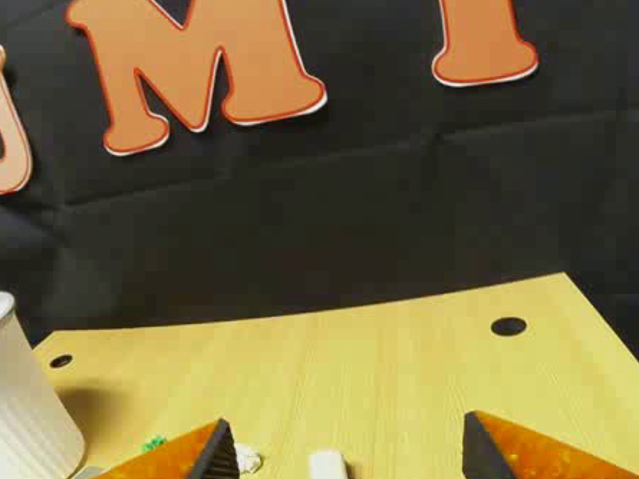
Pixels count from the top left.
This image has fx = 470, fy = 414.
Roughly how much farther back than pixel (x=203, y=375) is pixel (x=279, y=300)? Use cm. 12.8 centimeters
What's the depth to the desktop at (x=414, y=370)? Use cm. 58.3 centimeters
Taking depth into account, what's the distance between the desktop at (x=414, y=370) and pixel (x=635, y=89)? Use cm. 59.1 centimeters
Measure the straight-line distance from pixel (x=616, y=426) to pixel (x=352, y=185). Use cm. 52.5 centimeters
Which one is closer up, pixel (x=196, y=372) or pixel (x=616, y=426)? pixel (x=616, y=426)
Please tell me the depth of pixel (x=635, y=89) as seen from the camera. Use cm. 55.8 centimeters
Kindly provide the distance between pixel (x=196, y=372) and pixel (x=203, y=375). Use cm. 2.0 centimeters
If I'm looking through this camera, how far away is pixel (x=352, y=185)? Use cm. 69.5 centimeters
